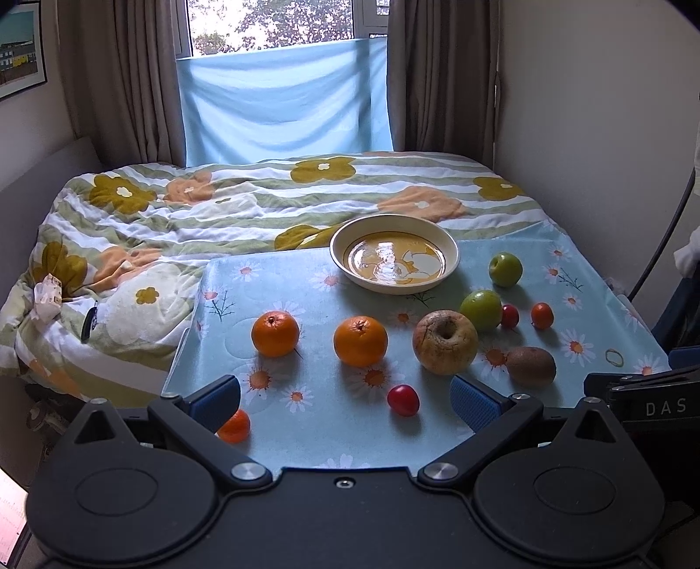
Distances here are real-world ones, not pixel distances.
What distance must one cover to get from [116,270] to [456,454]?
3.527 ft

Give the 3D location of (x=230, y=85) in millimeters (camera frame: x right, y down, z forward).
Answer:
(-586, -1121, 1323)

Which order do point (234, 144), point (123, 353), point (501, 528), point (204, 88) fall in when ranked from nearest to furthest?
point (501, 528)
point (123, 353)
point (204, 88)
point (234, 144)

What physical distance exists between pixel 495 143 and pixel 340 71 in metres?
0.878

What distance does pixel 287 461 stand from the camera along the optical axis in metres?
0.289

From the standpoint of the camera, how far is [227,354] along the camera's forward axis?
0.390m

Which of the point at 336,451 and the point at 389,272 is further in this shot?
the point at 389,272

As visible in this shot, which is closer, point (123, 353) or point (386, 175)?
point (123, 353)

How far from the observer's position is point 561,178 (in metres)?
0.998

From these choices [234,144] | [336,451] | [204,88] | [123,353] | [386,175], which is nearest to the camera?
[336,451]

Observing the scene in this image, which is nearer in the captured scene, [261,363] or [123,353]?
[261,363]

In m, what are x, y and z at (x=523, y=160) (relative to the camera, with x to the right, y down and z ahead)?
(0.812, -0.650, 1.218)

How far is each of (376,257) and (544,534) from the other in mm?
488

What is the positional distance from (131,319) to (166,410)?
2.517 feet

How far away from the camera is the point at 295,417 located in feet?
1.069

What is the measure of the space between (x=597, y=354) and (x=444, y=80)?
1.494m

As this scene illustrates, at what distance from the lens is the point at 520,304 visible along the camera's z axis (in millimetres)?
432

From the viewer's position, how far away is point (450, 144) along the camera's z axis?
4.910 ft

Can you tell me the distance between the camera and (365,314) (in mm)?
432

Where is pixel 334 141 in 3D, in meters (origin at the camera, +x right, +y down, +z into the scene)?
(-0.055, -0.875, 1.603)

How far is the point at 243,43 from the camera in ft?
3.942

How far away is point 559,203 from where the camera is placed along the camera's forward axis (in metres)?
1.044

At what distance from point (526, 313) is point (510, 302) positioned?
0.029 metres
